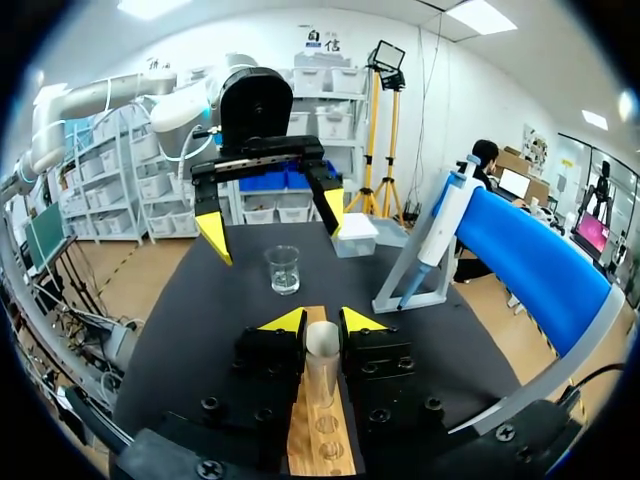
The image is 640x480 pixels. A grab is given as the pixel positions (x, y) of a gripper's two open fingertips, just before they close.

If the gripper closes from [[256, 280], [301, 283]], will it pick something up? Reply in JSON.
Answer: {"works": false, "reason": "slips"}

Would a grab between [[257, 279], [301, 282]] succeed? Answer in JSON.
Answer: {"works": false, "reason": "slips"}

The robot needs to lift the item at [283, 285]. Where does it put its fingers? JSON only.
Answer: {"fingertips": [[261, 269], [304, 264]]}

